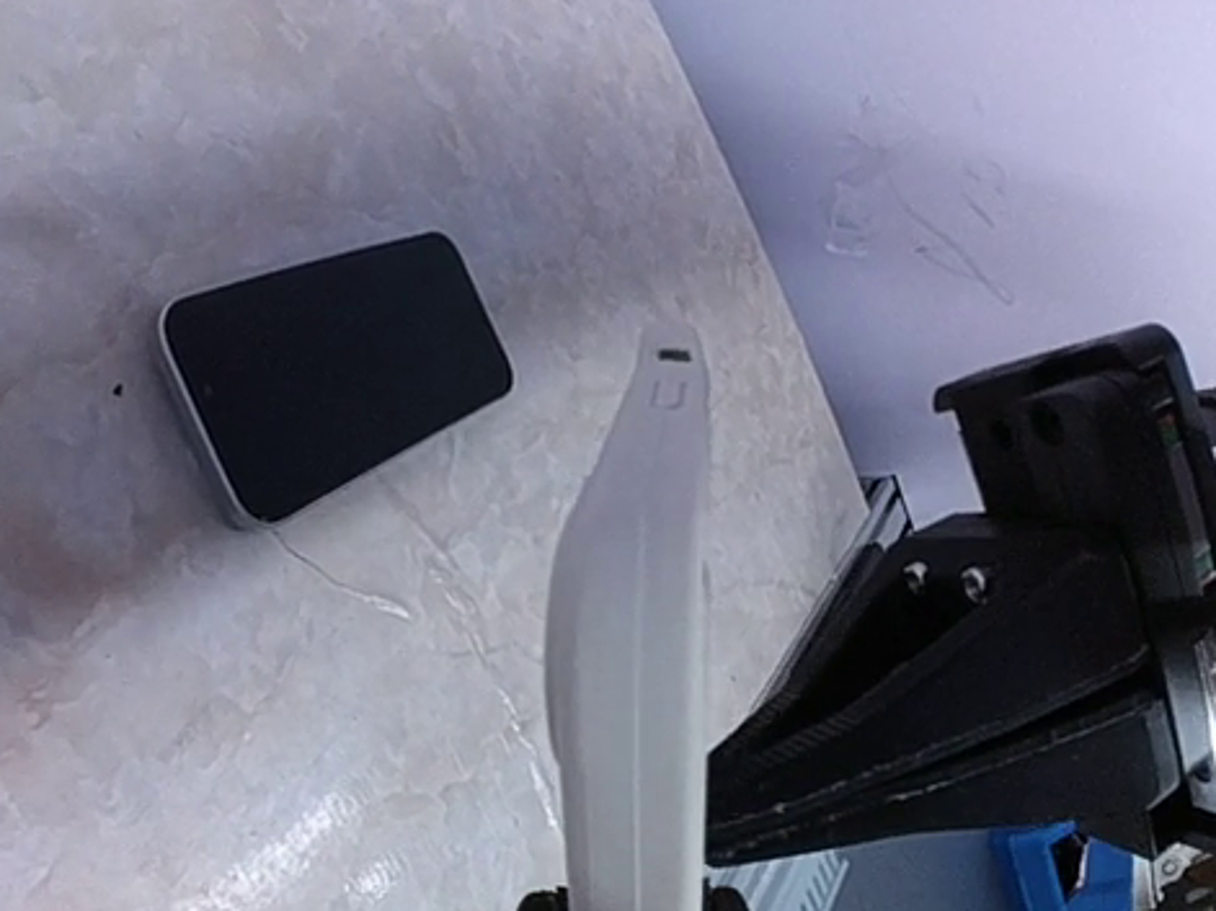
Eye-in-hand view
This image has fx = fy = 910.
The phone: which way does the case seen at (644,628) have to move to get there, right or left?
left

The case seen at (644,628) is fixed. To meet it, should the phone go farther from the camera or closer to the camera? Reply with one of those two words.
closer

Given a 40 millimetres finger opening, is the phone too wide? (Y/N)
Y

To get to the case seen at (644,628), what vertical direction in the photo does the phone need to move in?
down

